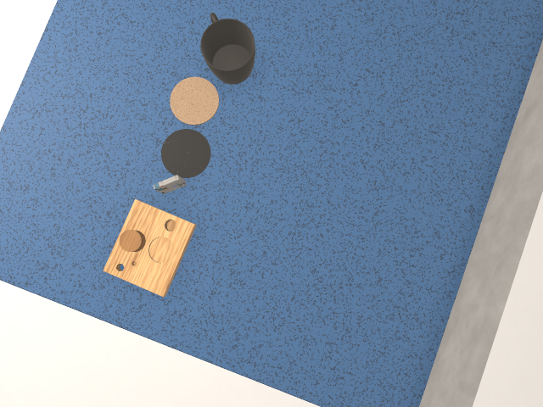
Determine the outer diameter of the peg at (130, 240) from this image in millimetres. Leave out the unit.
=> 40
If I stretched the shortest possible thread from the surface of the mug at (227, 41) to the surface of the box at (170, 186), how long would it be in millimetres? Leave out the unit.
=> 195
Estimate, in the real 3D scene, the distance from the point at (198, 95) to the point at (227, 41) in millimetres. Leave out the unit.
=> 117
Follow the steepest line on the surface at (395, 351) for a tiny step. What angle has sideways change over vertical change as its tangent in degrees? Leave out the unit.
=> 90
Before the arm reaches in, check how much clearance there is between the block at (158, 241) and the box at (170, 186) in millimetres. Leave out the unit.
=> 29
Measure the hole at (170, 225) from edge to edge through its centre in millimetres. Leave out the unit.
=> 22
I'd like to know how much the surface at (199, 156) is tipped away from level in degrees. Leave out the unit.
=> 0
